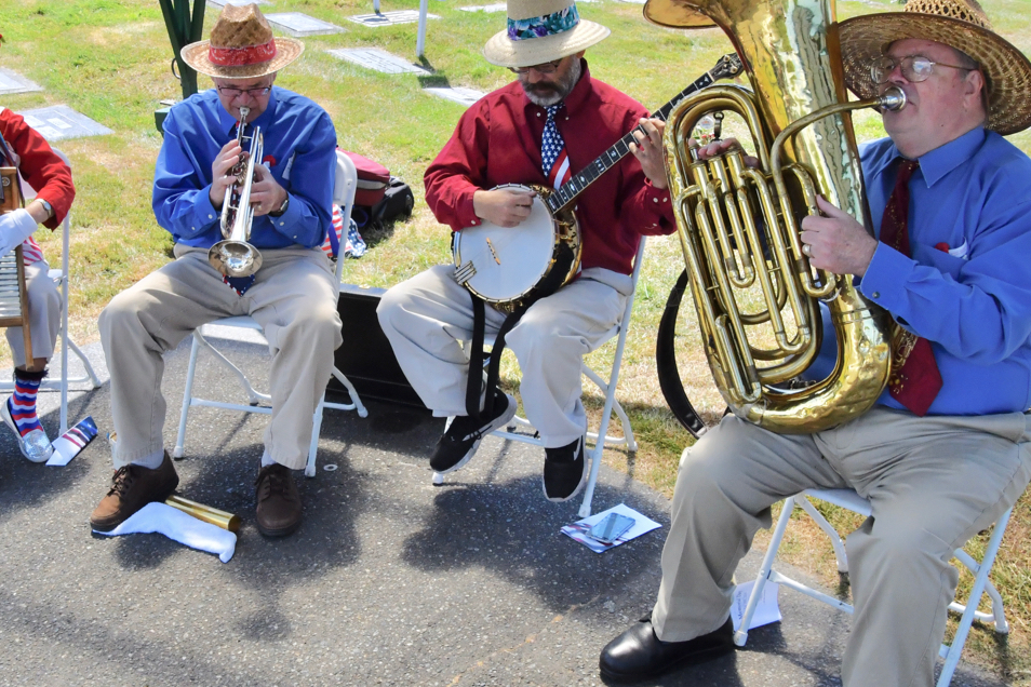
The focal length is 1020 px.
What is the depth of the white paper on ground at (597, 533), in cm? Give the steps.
Edges: (561, 531), (660, 526)
Physical span ≈ 33.4 cm
Span in the image = √((660 − 561)² + (531 − 526)²) = 99 px
Depth = focal length × physical span ÷ span in the image = 1020 × 33.4 ÷ 99 = 344.1 cm
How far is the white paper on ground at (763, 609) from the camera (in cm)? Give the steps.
Edges: (730, 612), (780, 612)
Physical span ≈ 14.9 cm
Span in the image = 780 − 730 = 50 px
Depth = focal length × physical span ÷ span in the image = 1020 × 14.9 ÷ 50 = 304.0 cm
